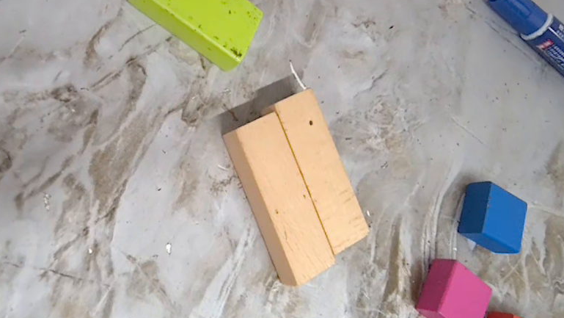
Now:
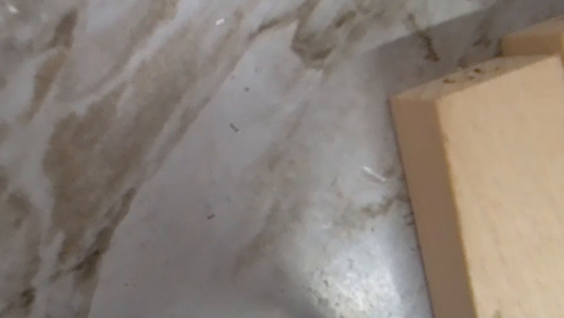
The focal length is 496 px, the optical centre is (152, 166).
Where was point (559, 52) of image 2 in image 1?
[274, 111]
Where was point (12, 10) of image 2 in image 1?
[73, 111]
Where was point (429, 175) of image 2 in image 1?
[241, 160]
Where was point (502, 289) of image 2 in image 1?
[275, 200]
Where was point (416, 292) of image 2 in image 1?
[249, 218]
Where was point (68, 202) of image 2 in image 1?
[100, 187]
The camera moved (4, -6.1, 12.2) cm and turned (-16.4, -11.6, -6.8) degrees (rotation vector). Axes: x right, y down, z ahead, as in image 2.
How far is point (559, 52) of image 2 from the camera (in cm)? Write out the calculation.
In image 1: (274, 111)
Lens distortion: small, but non-square pixels can throw off triangulation
Estimated depth ≈ 8.8 cm
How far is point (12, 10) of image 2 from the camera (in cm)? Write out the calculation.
In image 1: (73, 111)
Lens distortion: small, but non-square pixels can throw off triangulation
Estimated depth ≈ 8.9 cm
